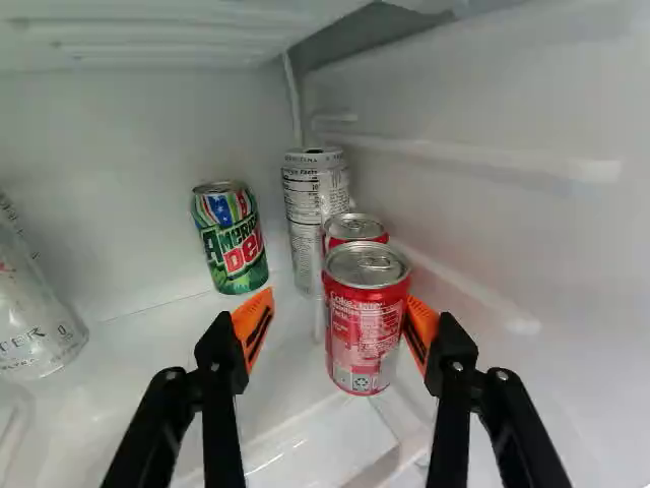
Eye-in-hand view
Camera-to-spot at x=295, y=454 range? 301 millimeters
Camera-to-spot at x=553, y=336 range? 127 millimeters
Camera-to-spot at x=151, y=148 range? 231 millimeters
